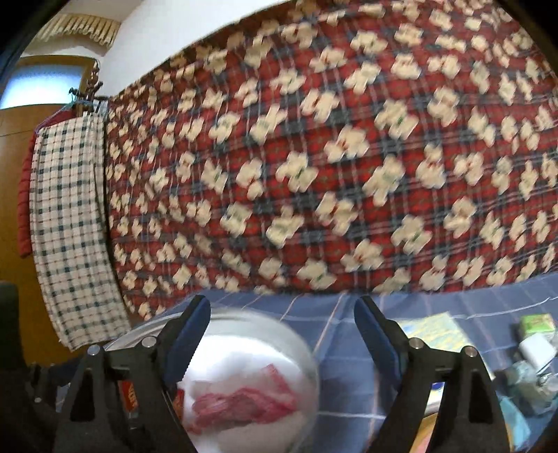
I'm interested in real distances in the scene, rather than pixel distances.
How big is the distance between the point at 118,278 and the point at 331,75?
980 mm

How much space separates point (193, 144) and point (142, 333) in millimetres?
420

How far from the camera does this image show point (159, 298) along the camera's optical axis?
0.671m

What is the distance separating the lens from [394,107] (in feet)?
0.925

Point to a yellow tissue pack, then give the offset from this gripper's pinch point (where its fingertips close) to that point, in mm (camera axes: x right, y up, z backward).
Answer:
(432, 331), offset (168, -66, -50)

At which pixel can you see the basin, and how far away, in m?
[303, 345], 0.199 m

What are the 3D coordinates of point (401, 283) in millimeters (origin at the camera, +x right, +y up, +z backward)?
(237, -85, -370)

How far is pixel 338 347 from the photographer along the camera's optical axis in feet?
0.886

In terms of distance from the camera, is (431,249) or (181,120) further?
(181,120)

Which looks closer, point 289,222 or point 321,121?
point 321,121

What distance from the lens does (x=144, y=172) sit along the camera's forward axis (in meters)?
0.524

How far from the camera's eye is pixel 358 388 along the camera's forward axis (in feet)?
0.614

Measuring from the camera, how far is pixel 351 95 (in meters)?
0.309

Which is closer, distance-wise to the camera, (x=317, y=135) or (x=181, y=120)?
(x=317, y=135)

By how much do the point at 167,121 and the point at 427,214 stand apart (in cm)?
66.5

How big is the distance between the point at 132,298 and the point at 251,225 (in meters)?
0.644

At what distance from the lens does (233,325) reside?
30.1 centimetres

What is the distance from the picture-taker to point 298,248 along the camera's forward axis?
1.370ft

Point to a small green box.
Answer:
[537, 322]

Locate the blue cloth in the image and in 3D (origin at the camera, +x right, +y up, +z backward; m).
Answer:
(349, 348), at (0.095, -0.152, -0.262)

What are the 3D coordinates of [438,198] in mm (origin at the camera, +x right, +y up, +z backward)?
(279, 74, -301)
